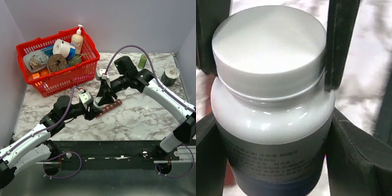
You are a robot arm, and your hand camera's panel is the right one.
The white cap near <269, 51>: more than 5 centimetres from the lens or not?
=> Yep.
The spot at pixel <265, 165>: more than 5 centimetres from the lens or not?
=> Yep.
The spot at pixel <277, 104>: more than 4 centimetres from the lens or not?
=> Yep.
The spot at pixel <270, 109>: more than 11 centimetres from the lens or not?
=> Nope.
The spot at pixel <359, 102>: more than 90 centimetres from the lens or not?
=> Nope.
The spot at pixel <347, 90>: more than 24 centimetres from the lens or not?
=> Yep.
